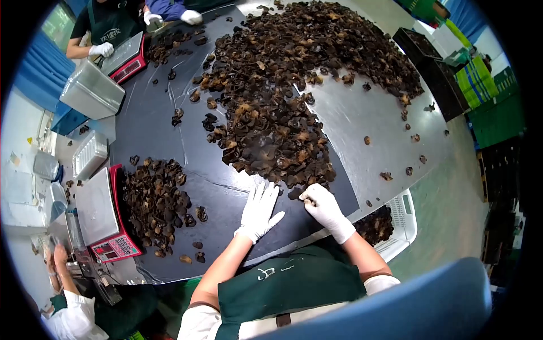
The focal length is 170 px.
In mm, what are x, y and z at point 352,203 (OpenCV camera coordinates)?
(261, 91, 465)

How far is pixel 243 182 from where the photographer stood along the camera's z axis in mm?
480

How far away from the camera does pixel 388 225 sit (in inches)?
32.70

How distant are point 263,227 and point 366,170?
0.356m

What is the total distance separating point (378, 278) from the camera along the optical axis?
24.1 centimetres

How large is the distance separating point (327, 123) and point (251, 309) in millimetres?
521

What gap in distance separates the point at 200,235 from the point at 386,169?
62.5cm

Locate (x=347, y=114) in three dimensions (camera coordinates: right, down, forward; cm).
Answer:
(27.5, -19.5, 51.2)

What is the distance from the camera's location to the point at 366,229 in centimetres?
82.8

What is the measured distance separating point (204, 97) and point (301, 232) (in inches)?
20.58

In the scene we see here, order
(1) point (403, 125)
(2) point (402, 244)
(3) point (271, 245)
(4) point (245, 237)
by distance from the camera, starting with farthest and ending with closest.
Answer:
(2) point (402, 244) → (1) point (403, 125) → (3) point (271, 245) → (4) point (245, 237)

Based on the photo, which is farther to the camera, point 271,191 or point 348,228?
point 271,191

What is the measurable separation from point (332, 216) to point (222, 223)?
293 mm

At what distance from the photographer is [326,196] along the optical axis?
1.308ft

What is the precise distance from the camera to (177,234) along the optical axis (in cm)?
45.9

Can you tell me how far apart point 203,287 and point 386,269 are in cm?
42.0

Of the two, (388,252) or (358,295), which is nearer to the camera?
(358,295)

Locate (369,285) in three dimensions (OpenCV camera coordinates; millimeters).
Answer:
(200, 216, 236)

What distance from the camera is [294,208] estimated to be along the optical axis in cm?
46.4

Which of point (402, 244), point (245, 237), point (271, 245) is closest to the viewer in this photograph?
point (245, 237)

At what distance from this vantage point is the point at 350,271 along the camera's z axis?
0.775 feet

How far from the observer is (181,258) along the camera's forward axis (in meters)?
0.432

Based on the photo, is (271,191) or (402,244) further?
(402,244)
